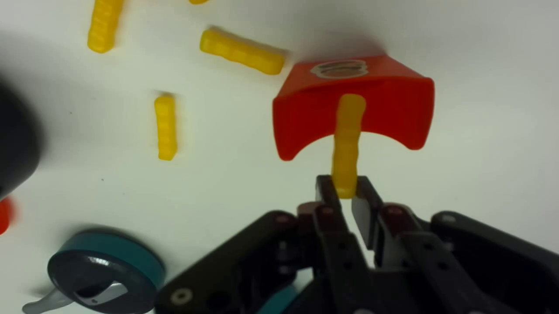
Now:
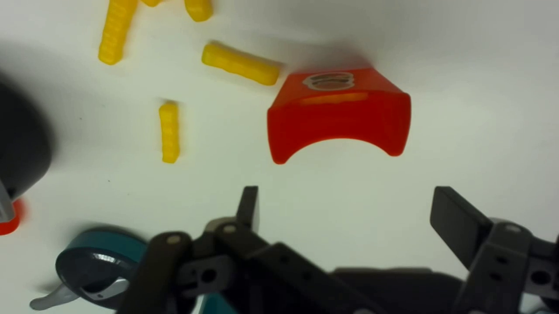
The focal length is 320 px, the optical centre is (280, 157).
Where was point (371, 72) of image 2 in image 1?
[385, 59]
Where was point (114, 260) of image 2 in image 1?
[109, 263]
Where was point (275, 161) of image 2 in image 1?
[281, 157]
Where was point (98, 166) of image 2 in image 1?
[91, 164]
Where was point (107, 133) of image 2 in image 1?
[99, 128]
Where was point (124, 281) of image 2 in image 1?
[119, 285]
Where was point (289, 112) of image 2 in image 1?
[296, 102]
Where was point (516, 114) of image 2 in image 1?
[541, 106]
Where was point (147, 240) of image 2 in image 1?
[145, 241]
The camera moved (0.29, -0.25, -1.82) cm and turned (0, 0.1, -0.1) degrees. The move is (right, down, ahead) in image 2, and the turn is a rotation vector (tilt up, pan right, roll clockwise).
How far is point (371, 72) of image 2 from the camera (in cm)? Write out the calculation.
In image 1: (385, 59)
Lens distortion: small
Without the rotation = (385, 59) rotated by (0, -0.1, 0.1) degrees = (385, 59)
Parallax in x = 385 − 371 = 14 px
Pixels from centre = 385 − 280 = 105 px
Depth = (focal length × move right − pixels from centre × move ahead) ÷ parallax = (320 × 0.29 − 105 × (-1.82)) ÷ 14 = (92.8 − (-191.1)) ÷ 14 = 283.9 ÷ 14 = 20.3 cm
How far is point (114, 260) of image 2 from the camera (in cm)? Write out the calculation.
In image 1: (109, 263)
Lens distortion: small
Without the rotation = (109, 263) rotated by (0, -0.1, 0.1) degrees = (108, 263)
Parallax in x = 108 − 114 = -6 px, too small to triangulate
Depth by eye ≈ 32.4 cm
